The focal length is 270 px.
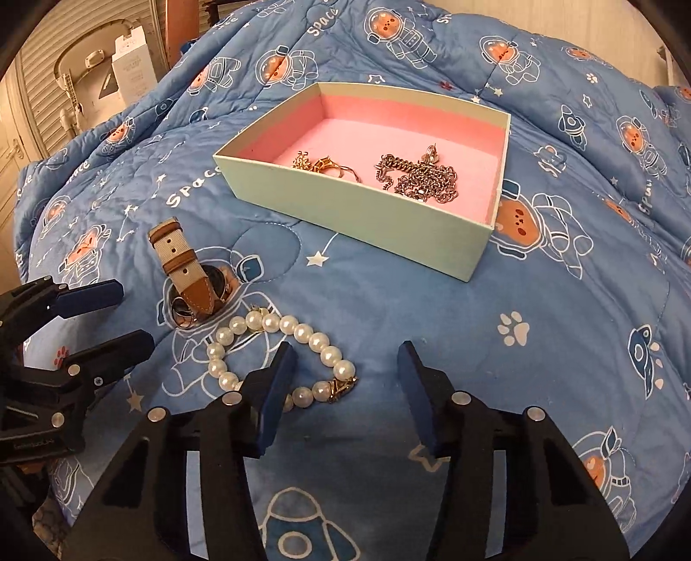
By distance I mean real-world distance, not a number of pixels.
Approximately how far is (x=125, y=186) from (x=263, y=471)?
0.371m

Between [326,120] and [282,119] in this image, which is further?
[326,120]

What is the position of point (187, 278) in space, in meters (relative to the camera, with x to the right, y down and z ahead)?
(-0.074, 0.000, 0.109)

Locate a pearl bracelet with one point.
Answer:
(303, 333)

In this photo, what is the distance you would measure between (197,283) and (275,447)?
3.25 inches

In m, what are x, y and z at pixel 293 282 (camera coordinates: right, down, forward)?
(-0.030, 0.002, 0.153)

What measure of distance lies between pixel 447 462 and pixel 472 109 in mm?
250

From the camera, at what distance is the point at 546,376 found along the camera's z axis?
10.1 cm

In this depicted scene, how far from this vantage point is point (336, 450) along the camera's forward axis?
0.310 ft

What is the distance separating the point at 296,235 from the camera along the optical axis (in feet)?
0.582

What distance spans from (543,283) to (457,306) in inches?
2.65

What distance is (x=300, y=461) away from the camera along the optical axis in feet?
0.300

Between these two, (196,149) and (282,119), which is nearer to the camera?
(282,119)

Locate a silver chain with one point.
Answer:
[421,179]

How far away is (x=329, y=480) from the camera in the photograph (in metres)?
0.086

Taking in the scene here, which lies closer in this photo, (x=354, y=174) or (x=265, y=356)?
(x=265, y=356)

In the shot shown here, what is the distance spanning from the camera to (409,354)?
4.03 inches

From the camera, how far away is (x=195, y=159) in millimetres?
258

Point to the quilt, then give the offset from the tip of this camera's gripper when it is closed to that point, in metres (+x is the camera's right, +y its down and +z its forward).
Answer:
(561, 345), offset (0.121, 0.001, -0.020)

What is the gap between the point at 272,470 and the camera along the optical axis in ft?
0.290
